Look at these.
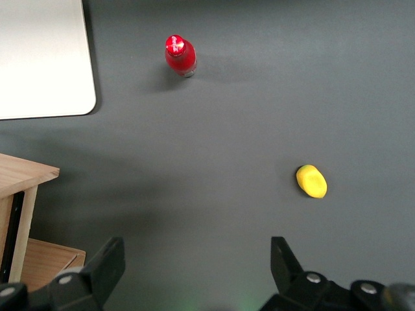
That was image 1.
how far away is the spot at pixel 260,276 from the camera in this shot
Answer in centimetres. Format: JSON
{"result_cm": 63.5}
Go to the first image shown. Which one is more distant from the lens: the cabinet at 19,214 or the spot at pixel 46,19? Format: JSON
{"result": "spot at pixel 46,19"}
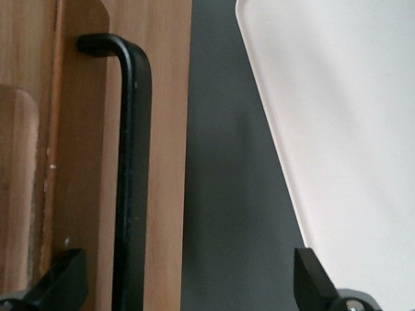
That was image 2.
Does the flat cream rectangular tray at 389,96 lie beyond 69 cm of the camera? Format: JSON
{"result": false}
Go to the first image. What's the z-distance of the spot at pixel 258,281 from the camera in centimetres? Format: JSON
{"result_cm": 63.7}
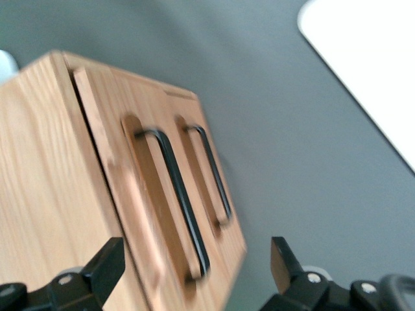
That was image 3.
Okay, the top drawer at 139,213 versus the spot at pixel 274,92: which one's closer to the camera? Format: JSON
{"result": "top drawer at 139,213"}
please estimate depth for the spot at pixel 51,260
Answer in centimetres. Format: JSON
{"result_cm": 24.7}
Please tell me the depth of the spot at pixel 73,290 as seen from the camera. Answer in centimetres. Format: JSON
{"result_cm": 8.9}
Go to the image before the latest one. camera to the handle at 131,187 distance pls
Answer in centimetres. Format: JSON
{"result_cm": 12.9}
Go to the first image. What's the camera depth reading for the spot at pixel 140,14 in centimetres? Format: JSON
{"result_cm": 51.2}
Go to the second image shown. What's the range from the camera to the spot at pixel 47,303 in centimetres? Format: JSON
{"result_cm": 11.1}
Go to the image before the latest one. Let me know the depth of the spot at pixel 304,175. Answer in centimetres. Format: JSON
{"result_cm": 36.2}
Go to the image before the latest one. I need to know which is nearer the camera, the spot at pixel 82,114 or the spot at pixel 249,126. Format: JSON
{"result": "spot at pixel 82,114"}
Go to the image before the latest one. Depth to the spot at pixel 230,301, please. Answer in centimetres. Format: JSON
{"result_cm": 39.7}
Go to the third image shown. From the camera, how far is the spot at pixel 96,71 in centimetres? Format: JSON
{"result_cm": 24.3}
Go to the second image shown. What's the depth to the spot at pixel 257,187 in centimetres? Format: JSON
{"result_cm": 38.3}
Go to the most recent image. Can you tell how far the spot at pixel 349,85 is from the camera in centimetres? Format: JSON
{"result_cm": 42.8}
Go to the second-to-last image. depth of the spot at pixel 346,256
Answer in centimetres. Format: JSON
{"result_cm": 34.6}
